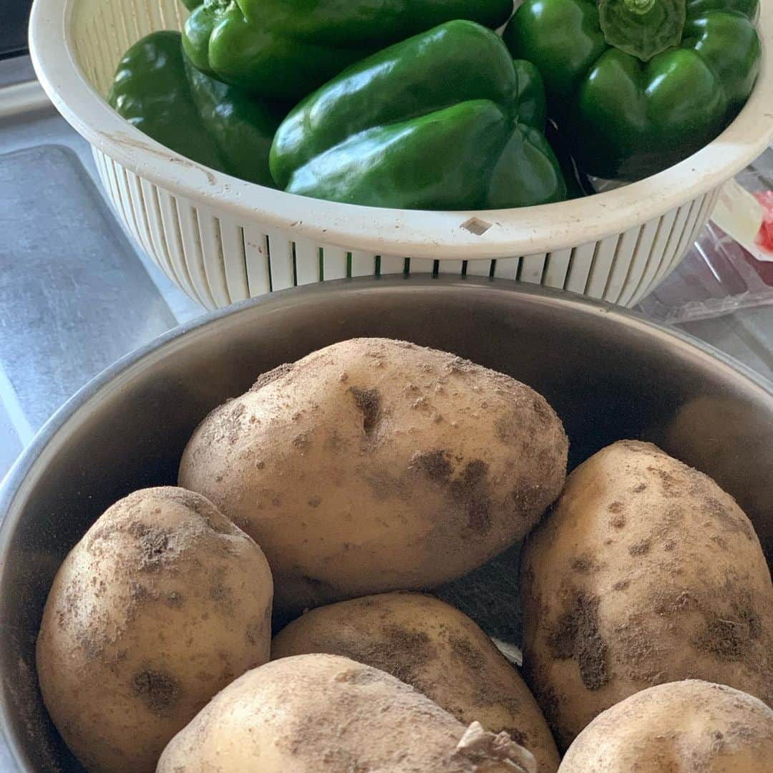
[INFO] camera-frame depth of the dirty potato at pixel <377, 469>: 39.7 centimetres.
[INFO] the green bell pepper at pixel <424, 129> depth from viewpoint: 47.1 centimetres.
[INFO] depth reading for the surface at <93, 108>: 48.1 centimetres.
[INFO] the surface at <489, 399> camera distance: 40.6 centimetres.
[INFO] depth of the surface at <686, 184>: 46.3 centimetres.
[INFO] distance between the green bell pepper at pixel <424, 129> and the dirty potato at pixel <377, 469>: 13.4 centimetres.
